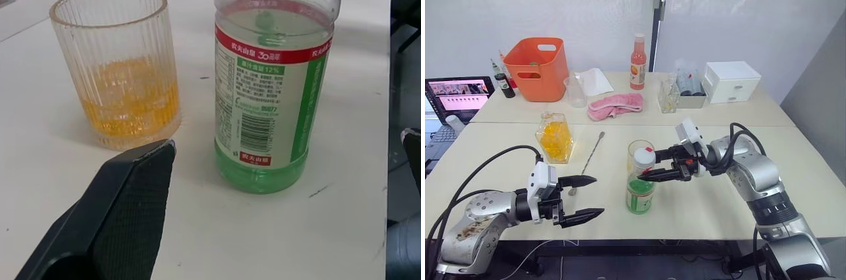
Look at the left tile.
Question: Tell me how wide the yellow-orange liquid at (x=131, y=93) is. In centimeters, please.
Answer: 6.4 cm.

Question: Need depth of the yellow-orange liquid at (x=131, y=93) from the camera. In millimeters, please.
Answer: 219 mm.

